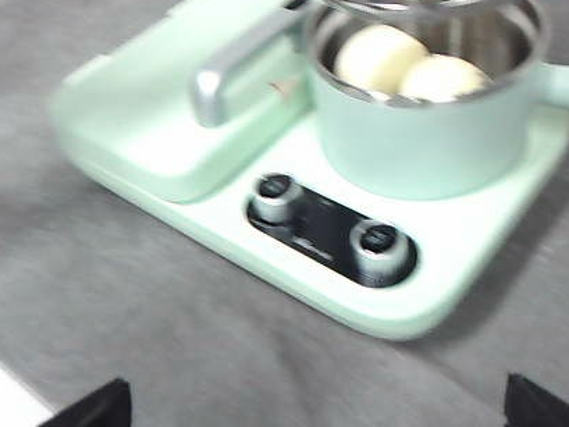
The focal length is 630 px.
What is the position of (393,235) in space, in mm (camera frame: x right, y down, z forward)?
(68, 14, 387)

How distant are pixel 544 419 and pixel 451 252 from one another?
302 millimetres

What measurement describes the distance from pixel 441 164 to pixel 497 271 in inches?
3.88

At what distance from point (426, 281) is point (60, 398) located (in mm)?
255

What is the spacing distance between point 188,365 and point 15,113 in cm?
37.9

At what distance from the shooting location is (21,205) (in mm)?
569

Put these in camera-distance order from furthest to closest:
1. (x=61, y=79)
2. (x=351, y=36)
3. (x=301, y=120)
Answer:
1. (x=61, y=79)
2. (x=301, y=120)
3. (x=351, y=36)

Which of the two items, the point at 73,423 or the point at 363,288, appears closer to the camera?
the point at 73,423

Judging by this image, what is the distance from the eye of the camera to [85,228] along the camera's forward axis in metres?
0.537

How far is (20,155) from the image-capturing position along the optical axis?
62.0cm

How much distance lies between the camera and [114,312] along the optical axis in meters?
0.469

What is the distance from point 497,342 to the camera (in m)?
0.403

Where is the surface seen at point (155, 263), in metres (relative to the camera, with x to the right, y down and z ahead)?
(-0.101, 0.040, 0.497)

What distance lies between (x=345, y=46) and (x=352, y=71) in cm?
2.0

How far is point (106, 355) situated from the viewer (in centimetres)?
44.4

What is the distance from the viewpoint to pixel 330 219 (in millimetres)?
426

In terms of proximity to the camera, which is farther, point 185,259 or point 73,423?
point 185,259

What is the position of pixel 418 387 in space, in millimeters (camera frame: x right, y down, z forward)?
(85, 111, 389)

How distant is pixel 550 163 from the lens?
443mm

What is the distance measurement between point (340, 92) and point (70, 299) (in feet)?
0.848

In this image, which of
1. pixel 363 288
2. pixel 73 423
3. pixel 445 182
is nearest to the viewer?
pixel 73 423

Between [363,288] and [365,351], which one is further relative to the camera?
[365,351]

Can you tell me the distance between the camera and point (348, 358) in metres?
0.412
